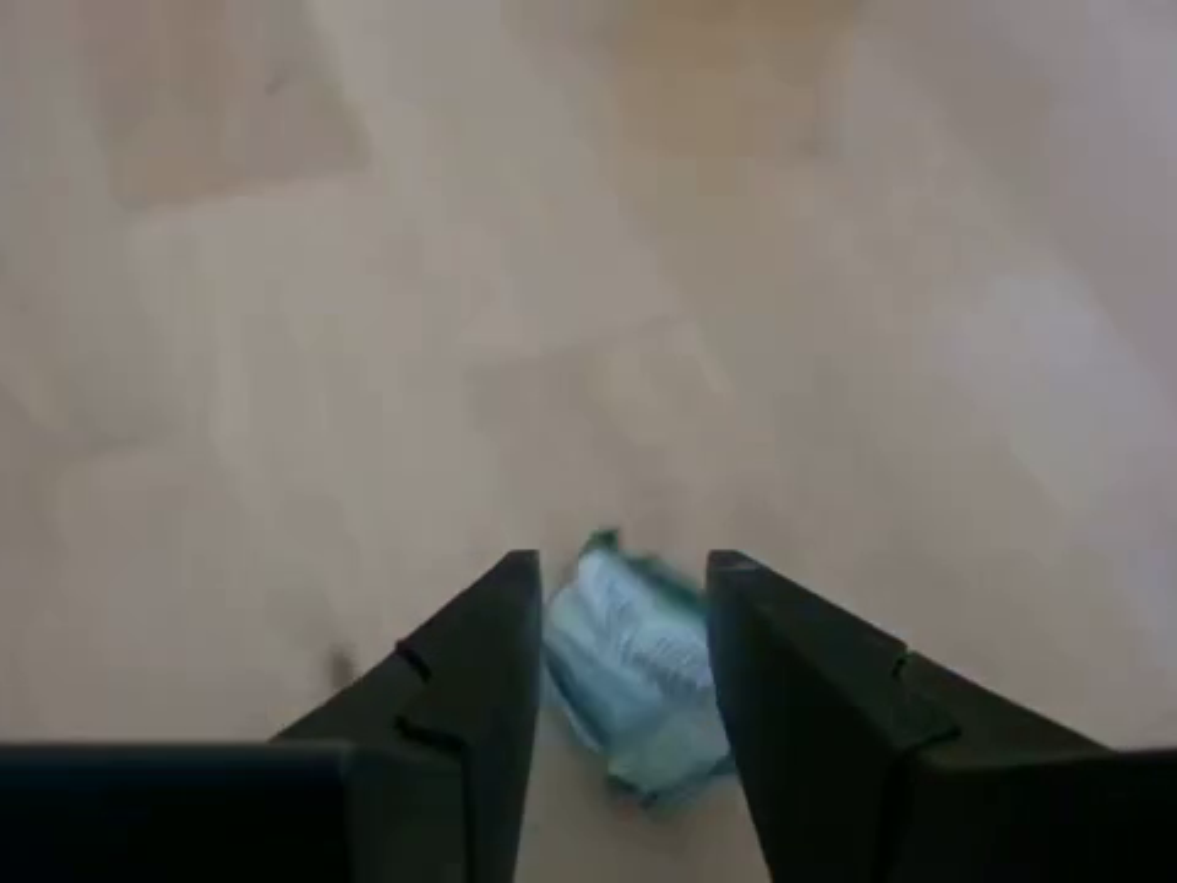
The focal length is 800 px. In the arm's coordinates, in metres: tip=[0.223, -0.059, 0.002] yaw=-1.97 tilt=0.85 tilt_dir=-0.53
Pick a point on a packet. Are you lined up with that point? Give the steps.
Packet: at (628, 663)
Going straight down, the gripper lands at: (602, 604)
Error right in the image ~ 0.003 m
Error up in the image ~ -0.008 m
Image right, in the arm's axes = (cos(yaw), sin(yaw)) = (cos(-1.97), sin(-1.97)) = (-0.389, -0.921)
Image up, in the arm's axes = (-sin(yaw), cos(yaw)) = (0.921, -0.389)
Move = error right * image right + error up * image up = 0.003 * (-0.389, -0.921) + (-0.008) * (0.921, -0.389) = (-0.009, 0.000) m
Target = tip + move = (0.223, -0.059) + (-0.009, 0.000) = (0.214, -0.059) m
Length of the move = sqrt((-0.009)**2 + 0.000**2) = 0.009 m
Lined up (within 0.02 m)? 0.009 < 0.02, so yes
